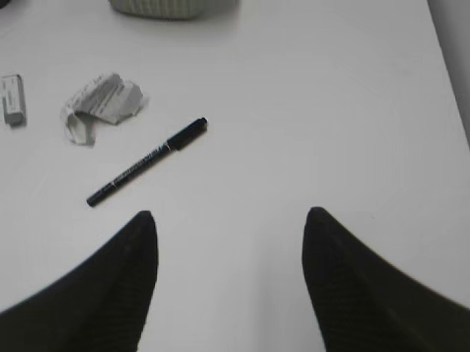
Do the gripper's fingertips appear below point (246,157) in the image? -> Yep.
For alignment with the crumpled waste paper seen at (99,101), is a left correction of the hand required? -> Yep.
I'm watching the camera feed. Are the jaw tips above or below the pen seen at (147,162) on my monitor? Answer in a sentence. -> The jaw tips appear below the pen seen at (147,162) in the image.
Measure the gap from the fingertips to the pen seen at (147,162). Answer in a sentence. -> The gap from the gripper tips to the pen seen at (147,162) is around 9.6 in.
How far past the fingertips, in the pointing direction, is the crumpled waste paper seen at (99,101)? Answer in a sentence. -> The crumpled waste paper seen at (99,101) lies ahead of the gripper tips, along the gripper axis, by 9.7 in.
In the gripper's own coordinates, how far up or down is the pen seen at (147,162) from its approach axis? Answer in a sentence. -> The gripper's vertical error to the pen seen at (147,162), expressed in its own frame, is 2.8 in down.
